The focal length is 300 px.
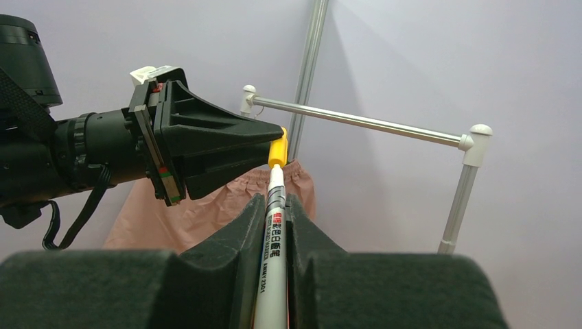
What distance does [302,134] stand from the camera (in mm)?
931

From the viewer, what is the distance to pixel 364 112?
2.594ft

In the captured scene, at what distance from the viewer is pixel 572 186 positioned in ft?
1.723

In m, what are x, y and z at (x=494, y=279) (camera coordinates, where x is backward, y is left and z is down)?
(-0.591, -0.418, 0.237)

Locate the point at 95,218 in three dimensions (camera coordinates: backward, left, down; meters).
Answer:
(-0.594, 0.392, 0.113)

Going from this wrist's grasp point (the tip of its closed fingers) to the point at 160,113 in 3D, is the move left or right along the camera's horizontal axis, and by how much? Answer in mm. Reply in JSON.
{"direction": "left", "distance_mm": 81}

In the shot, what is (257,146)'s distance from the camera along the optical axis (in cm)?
21.9

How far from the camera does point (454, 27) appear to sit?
65.3cm

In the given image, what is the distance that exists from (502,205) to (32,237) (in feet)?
2.939

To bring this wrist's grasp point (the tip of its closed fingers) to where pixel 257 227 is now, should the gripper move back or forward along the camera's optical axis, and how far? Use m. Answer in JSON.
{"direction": "back", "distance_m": 0.047}

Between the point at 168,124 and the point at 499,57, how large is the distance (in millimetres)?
682

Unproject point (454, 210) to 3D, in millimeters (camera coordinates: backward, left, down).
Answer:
(-457, -259, 74)

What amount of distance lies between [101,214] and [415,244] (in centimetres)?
69.8

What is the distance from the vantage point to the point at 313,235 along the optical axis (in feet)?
0.307

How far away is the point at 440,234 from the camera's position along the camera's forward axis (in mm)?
661

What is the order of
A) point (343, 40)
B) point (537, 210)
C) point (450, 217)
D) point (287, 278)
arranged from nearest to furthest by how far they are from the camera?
point (287, 278) < point (450, 217) < point (537, 210) < point (343, 40)

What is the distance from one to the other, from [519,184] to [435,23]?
0.398 metres

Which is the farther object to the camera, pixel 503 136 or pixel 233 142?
pixel 503 136

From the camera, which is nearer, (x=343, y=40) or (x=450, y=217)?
(x=450, y=217)

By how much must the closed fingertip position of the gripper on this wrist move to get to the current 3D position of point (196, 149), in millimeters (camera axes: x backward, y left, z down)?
(-48, 55, -28)

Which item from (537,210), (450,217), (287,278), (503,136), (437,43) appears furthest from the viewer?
(437,43)

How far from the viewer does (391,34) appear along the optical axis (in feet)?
2.444

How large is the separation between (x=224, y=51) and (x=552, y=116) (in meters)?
0.691

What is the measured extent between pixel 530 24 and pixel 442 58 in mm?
159

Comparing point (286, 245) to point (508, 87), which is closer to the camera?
point (286, 245)

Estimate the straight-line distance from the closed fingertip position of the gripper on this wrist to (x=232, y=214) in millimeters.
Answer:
558

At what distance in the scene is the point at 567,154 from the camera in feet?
1.741
